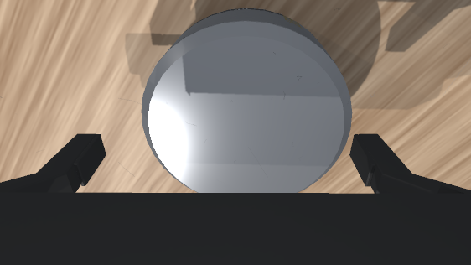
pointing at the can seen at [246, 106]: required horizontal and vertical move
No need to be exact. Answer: Go 8 millimeters to the right and 15 millimeters up.
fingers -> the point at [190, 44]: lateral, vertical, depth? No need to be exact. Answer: You'd move 12 millimeters to the left, 38 millimeters up and 7 millimeters forward.
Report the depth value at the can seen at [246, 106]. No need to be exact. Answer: Maybe 111 millimeters.
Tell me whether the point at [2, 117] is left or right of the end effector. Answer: I'm going with left.
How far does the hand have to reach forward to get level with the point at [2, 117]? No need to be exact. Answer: Approximately 43 millimeters.
